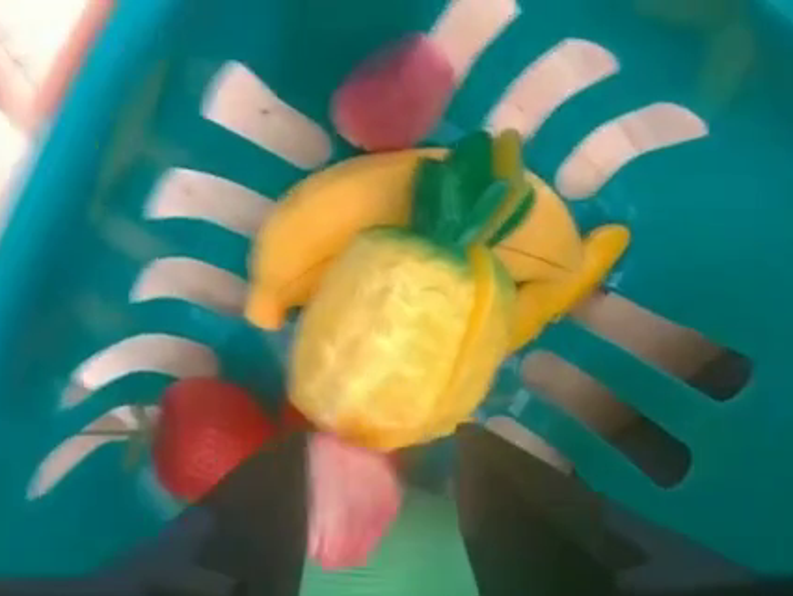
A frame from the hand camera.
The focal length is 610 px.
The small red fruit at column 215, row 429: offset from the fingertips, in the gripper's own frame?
4 cm left, 3 cm down, 6 cm forward
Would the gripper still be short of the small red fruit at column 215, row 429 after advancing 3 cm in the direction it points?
yes
